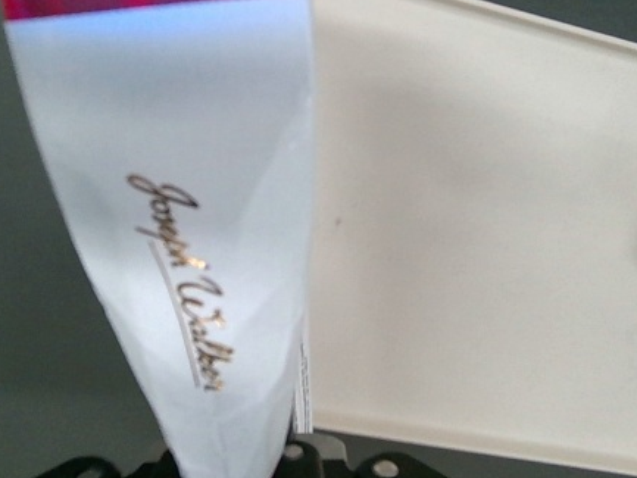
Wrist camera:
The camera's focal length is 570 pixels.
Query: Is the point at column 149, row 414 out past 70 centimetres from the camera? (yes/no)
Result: no
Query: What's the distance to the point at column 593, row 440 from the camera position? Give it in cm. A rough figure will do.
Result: Estimated at 41 centimetres.
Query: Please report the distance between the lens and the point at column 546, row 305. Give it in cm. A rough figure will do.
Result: Its depth is about 36 centimetres.
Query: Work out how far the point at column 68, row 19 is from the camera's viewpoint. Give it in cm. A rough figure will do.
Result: Maybe 6 centimetres.
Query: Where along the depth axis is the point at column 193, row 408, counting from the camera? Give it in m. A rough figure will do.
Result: 0.09 metres from the camera.
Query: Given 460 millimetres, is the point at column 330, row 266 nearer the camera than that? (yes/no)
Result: yes
